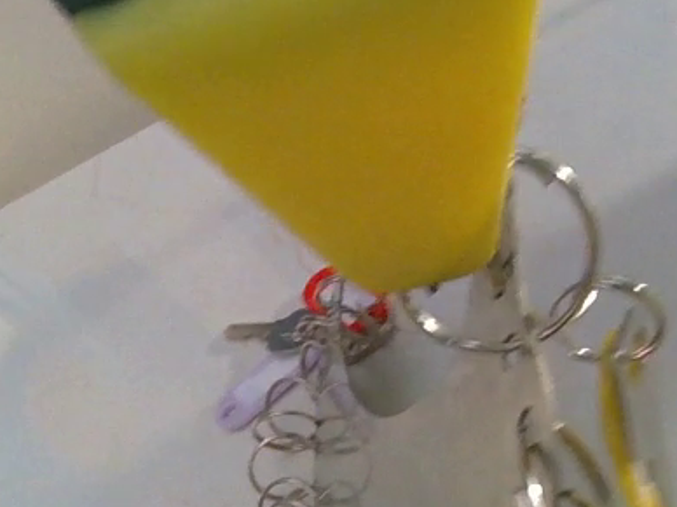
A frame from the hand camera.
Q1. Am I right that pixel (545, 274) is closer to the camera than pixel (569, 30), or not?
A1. yes

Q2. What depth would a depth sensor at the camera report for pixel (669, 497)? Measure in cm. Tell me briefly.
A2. Roughly 15.3 cm from the viewpoint.

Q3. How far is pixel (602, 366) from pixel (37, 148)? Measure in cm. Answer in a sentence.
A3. It's about 55.5 cm.

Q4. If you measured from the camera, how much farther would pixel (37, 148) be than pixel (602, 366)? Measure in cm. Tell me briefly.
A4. Estimated 43.0 cm.

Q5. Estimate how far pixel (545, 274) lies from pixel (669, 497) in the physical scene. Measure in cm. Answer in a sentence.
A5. My estimate is 8.6 cm.

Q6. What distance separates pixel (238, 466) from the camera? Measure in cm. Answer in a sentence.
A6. The camera is 23.5 cm from pixel (238, 466).

